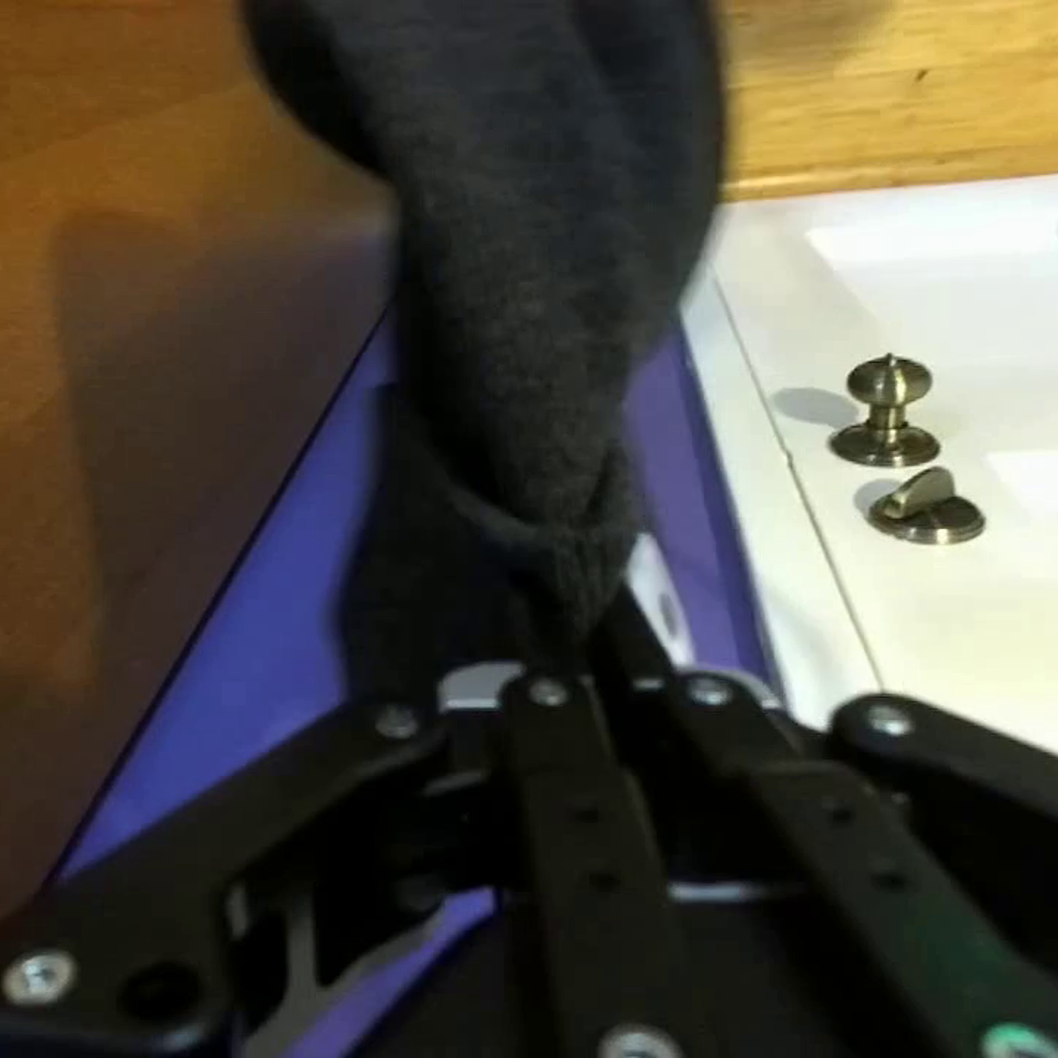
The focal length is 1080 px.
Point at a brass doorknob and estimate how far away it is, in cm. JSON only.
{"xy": [882, 443], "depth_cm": 72.7}
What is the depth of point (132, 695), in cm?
52.1
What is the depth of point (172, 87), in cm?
57.9
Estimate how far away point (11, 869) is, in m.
0.406
